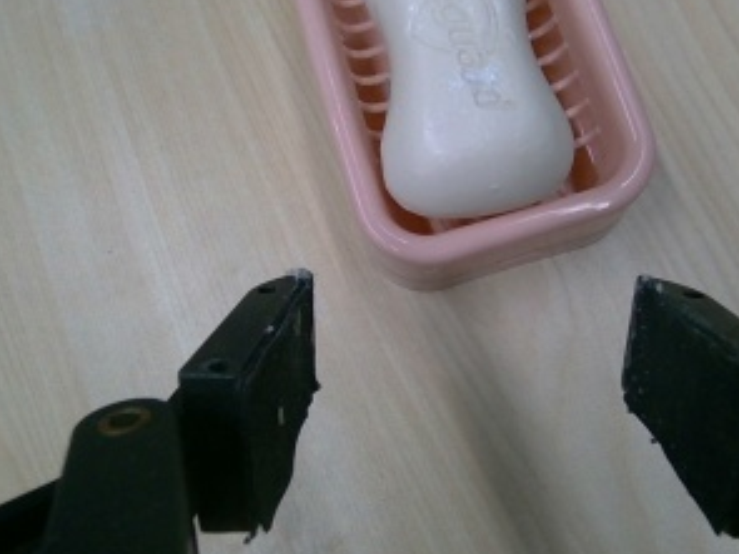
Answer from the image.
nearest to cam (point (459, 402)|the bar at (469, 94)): the bar at (469, 94)
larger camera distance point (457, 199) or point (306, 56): point (306, 56)
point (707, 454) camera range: 2.9in
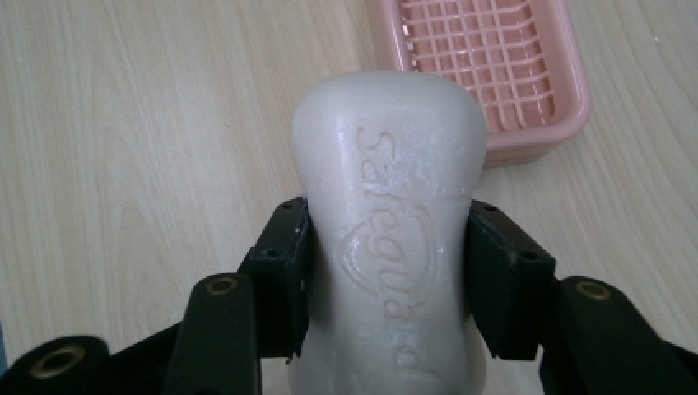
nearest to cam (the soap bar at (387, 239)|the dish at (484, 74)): the soap bar
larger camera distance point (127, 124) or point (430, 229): point (127, 124)
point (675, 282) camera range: 7.0in
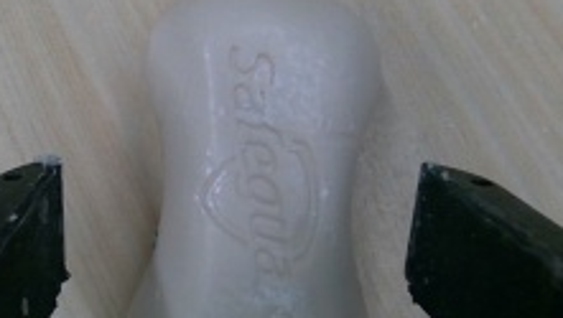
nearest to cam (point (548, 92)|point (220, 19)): point (220, 19)
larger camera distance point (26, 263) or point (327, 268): point (327, 268)
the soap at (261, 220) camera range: 4.2in
